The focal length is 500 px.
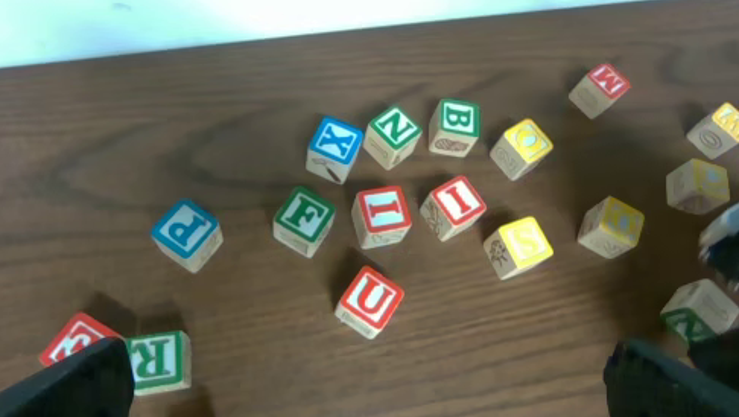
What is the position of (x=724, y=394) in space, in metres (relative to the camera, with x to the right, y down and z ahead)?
(0.052, 0.027, 0.072)

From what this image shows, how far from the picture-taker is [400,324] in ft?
1.07

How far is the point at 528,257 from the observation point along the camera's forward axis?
12.92 inches

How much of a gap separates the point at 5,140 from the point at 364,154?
9.80 inches

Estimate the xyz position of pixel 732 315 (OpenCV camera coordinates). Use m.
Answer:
(0.249, 0.074, 0.340)

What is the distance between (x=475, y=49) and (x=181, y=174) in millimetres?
273

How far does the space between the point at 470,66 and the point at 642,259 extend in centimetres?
20.9

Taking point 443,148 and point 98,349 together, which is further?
point 443,148

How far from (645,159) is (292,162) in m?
0.30

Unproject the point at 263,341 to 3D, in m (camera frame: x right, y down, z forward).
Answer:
(-0.066, 0.082, 0.308)

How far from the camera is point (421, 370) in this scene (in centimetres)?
31.7

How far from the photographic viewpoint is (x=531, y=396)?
1.059 ft

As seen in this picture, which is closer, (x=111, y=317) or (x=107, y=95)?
(x=111, y=317)

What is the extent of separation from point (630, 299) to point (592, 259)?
1.50 inches

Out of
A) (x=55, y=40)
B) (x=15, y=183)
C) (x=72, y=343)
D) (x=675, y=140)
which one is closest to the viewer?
(x=72, y=343)

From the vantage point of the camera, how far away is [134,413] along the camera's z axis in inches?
11.02

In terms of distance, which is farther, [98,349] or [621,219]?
[621,219]

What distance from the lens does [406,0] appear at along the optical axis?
1.359 feet

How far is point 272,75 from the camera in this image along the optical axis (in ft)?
1.28

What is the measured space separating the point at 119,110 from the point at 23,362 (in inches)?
6.96

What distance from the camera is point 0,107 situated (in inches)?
13.40

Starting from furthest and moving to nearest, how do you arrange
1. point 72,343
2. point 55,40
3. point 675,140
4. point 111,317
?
point 675,140 → point 55,40 → point 111,317 → point 72,343

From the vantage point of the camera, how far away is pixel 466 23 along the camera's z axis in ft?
1.48
